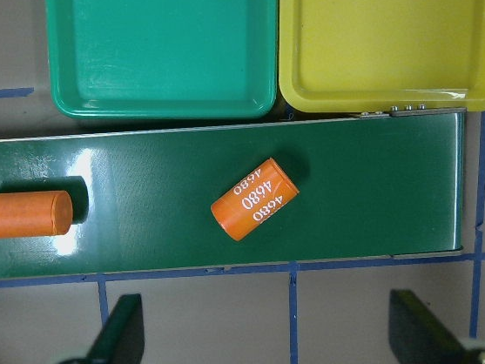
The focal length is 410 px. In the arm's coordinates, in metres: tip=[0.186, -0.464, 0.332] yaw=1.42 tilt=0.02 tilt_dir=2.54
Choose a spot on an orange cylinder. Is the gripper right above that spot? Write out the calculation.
Orange cylinder: pixel (267, 189)
Spot straight below the gripper: (244, 189)
Offset right in the picture ≈ 0.022 m
Offset up in the picture ≈ 0.000 m
Picture right, in the arm's axes = (cos(yaw), sin(yaw)) = (cos(1.42), sin(1.42)) = (0.150, 0.989)
Picture up, in the arm's axes = (-sin(yaw), cos(yaw)) = (-0.989, 0.150)
Move = offset right × picture right + offset up × picture up = 0.022 × (0.150, 0.989) + 0.000 × (-0.989, 0.150) = (0.003, 0.022) m
New position = tip + move = (0.186, -0.464) + (0.003, 0.022) = (0.189, -0.442) m
Distance to move = √(0.003² + 0.022²) = 0.022 m
Lined up (within 0.02 m)? 0.022 ≥ 0.02, so no
